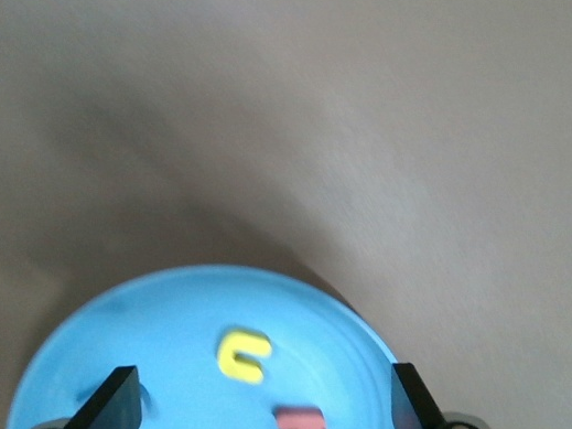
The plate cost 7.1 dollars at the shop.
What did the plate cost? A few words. 7.1 dollars
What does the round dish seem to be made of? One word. Plastic
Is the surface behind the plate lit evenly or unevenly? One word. Unevenly
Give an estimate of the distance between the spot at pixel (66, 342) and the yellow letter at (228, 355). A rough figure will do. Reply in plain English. Around 7 cm.
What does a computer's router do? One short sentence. A router passes data between networks, such as a home network and the internet.
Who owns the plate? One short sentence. The photo can't tell me who owns the plate.
